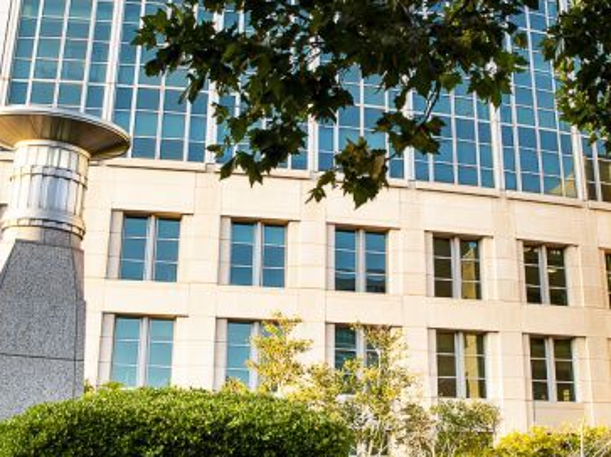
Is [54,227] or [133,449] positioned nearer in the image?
[133,449]

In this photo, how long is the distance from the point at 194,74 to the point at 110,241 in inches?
1140

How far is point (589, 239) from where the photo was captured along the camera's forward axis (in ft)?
128

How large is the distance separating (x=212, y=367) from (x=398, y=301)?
777cm

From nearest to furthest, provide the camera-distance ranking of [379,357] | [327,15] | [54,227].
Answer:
1. [327,15]
2. [54,227]
3. [379,357]

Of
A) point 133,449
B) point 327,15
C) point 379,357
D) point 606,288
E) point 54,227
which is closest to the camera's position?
point 327,15

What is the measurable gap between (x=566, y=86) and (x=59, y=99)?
93.8ft

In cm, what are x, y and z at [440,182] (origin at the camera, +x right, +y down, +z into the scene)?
(572, -197, 3802)

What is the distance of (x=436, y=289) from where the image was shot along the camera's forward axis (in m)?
36.9

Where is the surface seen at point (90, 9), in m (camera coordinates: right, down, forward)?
(-8.88, -9.09, 37.58)

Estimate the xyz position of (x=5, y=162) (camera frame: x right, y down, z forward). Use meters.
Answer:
(-11.46, -2.56, 35.20)

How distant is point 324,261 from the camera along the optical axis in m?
35.7

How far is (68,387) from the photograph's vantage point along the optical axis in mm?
14565

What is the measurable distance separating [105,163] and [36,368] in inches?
844

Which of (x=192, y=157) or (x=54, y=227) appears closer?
(x=54, y=227)

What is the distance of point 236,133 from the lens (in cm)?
638

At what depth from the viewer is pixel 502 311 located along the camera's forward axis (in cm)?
3688

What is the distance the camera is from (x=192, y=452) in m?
11.0

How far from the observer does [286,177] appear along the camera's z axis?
3686cm

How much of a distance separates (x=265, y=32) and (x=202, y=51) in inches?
18.5

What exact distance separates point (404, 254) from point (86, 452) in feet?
87.5

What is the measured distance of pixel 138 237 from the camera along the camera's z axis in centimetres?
3520

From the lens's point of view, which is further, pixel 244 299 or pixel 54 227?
pixel 244 299
